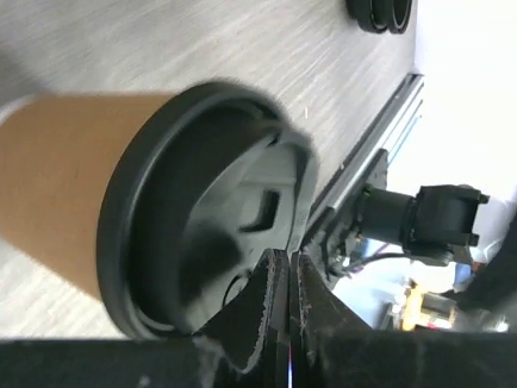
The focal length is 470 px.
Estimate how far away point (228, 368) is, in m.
0.039
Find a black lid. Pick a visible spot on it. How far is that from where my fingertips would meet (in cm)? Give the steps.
Where the fingertips would meet: pixel (287, 259), depth ≈ 14.9 cm
Black lid: pixel (213, 182), depth ≈ 11.8 cm
Forward = object depth − fingertip depth = 11.8 − 14.9 = -3.1 cm
Right of the fingertips ≈ -1.8 cm
Down from the fingertips ≈ -2.3 cm
Total distance = √(forward² + right² + down²) = √((-3.1)² + (-1.8)² + (-2.3)²) = 4.3 cm
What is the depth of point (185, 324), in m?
0.130
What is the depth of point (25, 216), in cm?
14.5
